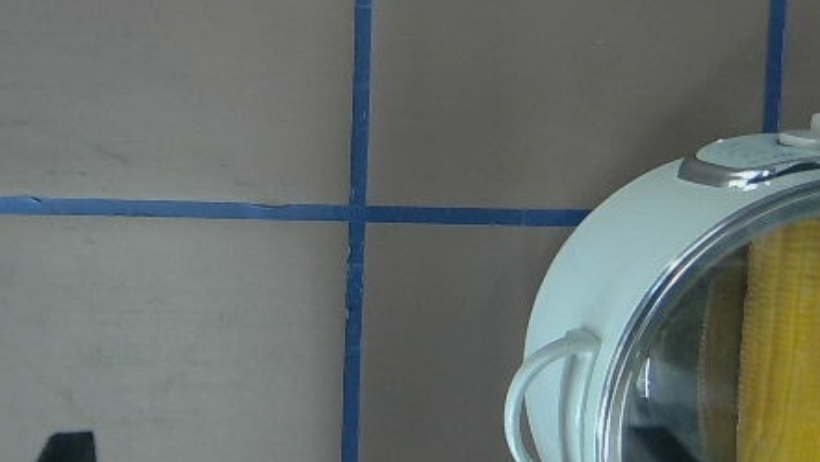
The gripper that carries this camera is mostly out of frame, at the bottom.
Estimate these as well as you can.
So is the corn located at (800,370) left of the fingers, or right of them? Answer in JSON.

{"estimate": "right"}

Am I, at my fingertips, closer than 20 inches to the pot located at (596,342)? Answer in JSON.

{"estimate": true}

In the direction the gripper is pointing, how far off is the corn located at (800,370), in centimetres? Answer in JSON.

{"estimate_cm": 24.7}

